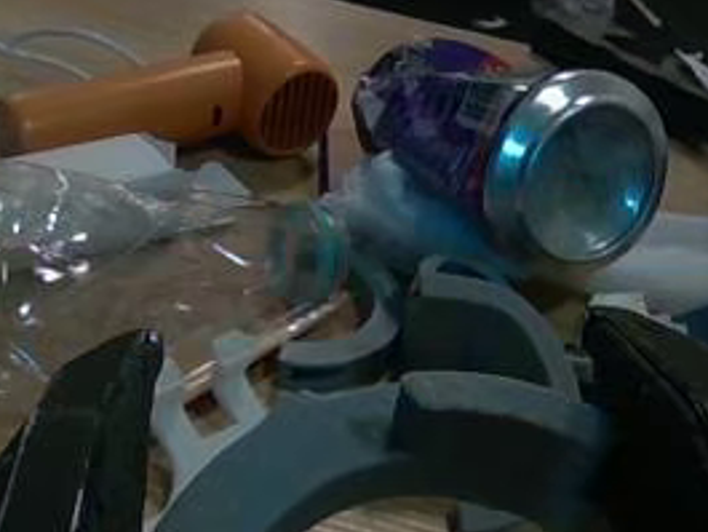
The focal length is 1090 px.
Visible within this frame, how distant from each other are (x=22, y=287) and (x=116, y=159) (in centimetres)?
8.5

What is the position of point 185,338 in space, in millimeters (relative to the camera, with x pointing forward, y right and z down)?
(305, -47, 20)

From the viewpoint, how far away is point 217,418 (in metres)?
0.285

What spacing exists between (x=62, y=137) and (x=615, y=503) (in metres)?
0.293

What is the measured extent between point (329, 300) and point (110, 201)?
0.234ft

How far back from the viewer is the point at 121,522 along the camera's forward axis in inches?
3.47

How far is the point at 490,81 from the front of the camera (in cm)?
32.7

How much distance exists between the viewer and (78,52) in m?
0.455

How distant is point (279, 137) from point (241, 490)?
316 mm

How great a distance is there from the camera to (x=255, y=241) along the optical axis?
1.121 ft

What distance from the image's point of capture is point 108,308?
0.981ft

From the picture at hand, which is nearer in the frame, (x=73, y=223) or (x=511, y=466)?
(x=511, y=466)

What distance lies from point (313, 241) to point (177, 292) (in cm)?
4.5

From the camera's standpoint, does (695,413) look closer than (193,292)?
Yes

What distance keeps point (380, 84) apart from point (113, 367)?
282 mm

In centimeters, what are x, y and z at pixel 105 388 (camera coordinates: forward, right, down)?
(9.1, -2.1, 1.0)

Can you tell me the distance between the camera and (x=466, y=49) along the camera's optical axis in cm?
38.0

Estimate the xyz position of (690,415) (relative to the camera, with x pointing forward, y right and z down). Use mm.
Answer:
(85, 25, 11)

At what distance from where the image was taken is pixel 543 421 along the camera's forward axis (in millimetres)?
99

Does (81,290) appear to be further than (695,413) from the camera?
Yes

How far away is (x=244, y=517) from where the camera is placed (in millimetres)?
92
